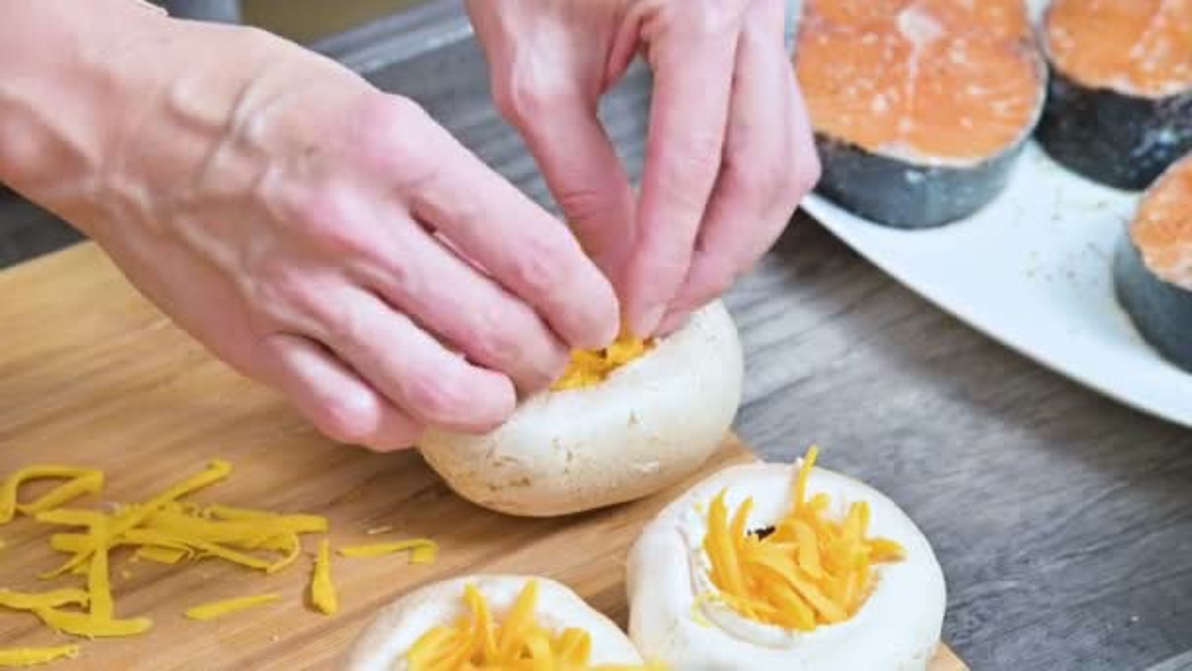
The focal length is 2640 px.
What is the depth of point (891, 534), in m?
0.749
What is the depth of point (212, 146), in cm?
69.8
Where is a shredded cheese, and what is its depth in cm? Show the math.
Location: (796, 560)
Endpoints: (708, 558), (900, 560)
Size in the image = sqrt((900 - 708)^2 + (560 - 558)^2) = 192 px
True size: about 5.3 cm
Depth = focal length * true size / size in the image = 2640 * 5.3 / 192 = 72.9 cm
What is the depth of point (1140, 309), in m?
0.884
